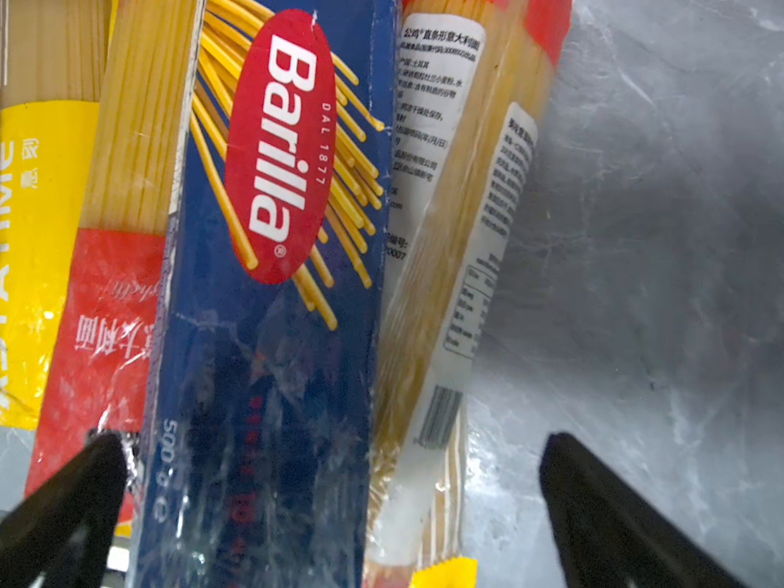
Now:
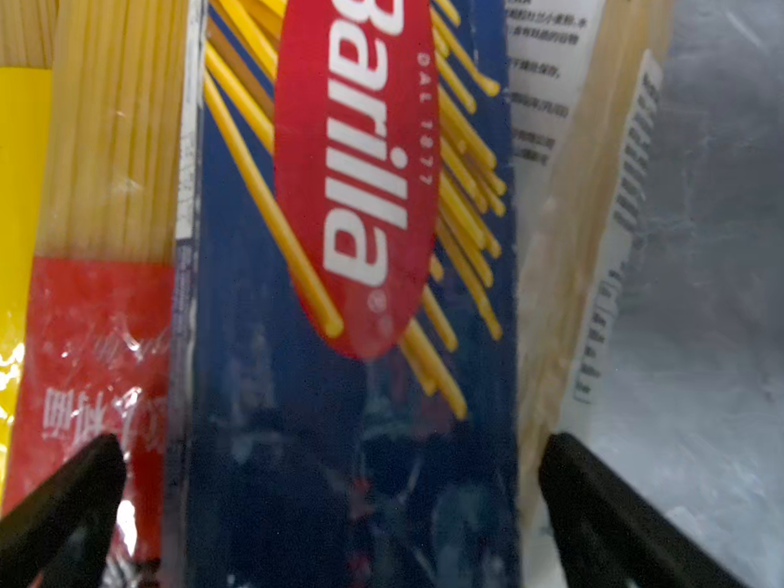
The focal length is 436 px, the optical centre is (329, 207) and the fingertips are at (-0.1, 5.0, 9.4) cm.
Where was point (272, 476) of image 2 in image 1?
[208, 349]
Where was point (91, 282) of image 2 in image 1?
[114, 246]
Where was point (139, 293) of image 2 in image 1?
[145, 254]
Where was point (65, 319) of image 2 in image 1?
[96, 269]
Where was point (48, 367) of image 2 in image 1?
[82, 302]
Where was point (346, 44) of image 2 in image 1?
[275, 97]
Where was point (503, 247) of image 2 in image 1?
[377, 229]
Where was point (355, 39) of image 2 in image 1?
[281, 93]
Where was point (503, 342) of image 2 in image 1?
[372, 289]
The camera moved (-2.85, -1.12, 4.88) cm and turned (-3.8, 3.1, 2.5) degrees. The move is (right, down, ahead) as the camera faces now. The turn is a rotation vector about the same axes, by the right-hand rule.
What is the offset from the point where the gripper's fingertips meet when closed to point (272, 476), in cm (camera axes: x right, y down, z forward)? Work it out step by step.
In image 1: (208, 349)
Lens distortion: small
Corrected for the turn = (208, 349) rotated by (3.8, -3.1, -2.5) degrees = (191, 325)
Parallax in y = 325 - 476 = -151 px
Pixels from centre = 325 - 207 = 118 px
Depth = (focal length × move down - pixels from centre × move ahead) / parallax = (436 × (-1.12) - 118 × 4.88) / (-151) = (-488.32 - 575.84) / (-151) = -1064.16 / (-151) = 7.0 cm
Right of the camera ≈ -0.9 cm
Down from the camera ≈ 4.1 cm
Offset = (right, down, depth) - fingertips = (-0.9, 4.1, 7.0) - (-0.1, 5.0, 9.4) = (-0.8, -0.9, -2.4) cm
Is that point where the fingertips would close? no
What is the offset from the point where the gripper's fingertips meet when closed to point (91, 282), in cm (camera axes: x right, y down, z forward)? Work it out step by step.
In image 1: (114, 246)
Lens distortion: small
Corrected for the turn = (114, 246) rotated by (3.8, -3.1, -2.5) degrees = (86, 228)
Parallax in y = 228 - 282 = -54 px
Pixels from centre = 228 - 207 = 21 px
Depth = (focal length × move down - pixels from centre × move ahead) / parallax = (436 × (-1.12) - 21 × 4.88) / (-54) = (-488.32 - 102.48) / (-54) = -590.8 / (-54) = 10.9 cm
Right of the camera = (x - centre x) × depth / focal length = (91 - 329) × 10.9 / 436 = -6.0 cm
Down from the camera = (y - centre y) × depth / focal length = (282 - 207) × 10.9 / 436 = 1.9 cm
Offset = (right, down, depth) - fingertips = (-6.0, 1.9, 10.9) - (-0.1, 5.0, 9.4) = (-5.9, -3.1, 1.5) cm
Is that point where the fingertips would close? no
